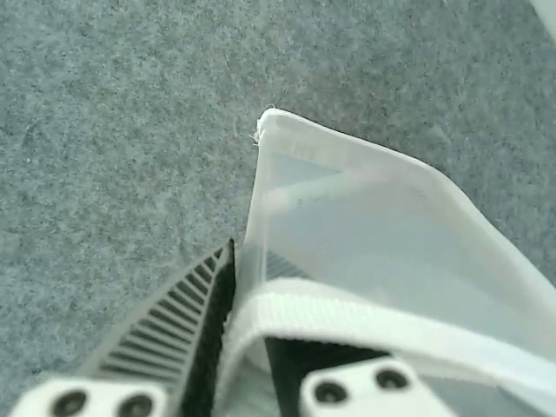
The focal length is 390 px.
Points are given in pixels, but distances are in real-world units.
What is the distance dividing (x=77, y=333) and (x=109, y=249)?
0.056 meters

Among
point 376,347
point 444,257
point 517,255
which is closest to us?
point 376,347

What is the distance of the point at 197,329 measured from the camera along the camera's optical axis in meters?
0.091

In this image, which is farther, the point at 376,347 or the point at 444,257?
the point at 444,257

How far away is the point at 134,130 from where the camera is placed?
24.5cm

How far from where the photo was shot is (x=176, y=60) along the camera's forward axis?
0.247m

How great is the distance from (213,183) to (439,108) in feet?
0.612

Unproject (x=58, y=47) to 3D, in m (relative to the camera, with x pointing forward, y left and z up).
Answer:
(0.228, 0.127, 0.094)

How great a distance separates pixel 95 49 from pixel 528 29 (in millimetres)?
334

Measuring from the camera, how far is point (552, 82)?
34.1 centimetres

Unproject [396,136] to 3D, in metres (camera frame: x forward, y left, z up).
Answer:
(0.300, -0.091, 0.055)

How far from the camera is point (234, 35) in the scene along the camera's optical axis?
0.256 m

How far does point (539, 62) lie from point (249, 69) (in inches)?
9.98

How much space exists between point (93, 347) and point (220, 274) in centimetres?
18.3

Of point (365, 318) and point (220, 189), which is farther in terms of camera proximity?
point (220, 189)

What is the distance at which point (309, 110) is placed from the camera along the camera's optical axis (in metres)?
0.277

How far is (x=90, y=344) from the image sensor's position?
252 millimetres

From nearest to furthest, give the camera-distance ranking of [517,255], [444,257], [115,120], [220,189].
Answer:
[115,120] → [220,189] → [444,257] → [517,255]

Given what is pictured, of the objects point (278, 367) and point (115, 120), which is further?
point (115, 120)

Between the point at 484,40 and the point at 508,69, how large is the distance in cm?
3.4

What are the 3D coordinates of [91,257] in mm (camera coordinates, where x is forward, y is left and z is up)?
(246, 116, -30)

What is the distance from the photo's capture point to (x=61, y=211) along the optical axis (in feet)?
0.781

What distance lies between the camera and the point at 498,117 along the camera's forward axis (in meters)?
0.327
